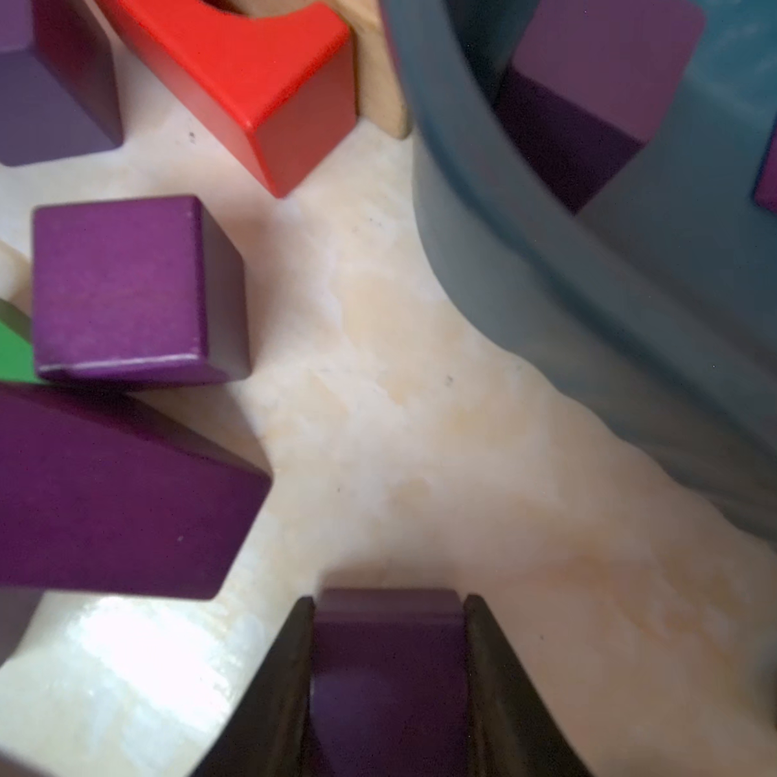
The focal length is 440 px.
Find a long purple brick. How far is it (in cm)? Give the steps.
Position in the image: (388, 713)
Endpoints: (312, 683), (467, 683)
Size in the image = 467 - 312 = 155 px
Real size ≈ 2.9 cm
Depth = focal length * real size / size in the image = 440 * 2.9 / 155 = 8.2 cm
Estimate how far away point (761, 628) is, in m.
0.10
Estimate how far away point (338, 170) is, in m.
0.11
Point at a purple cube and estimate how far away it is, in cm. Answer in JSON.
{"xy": [3, 66], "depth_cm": 8.1}
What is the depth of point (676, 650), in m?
0.10
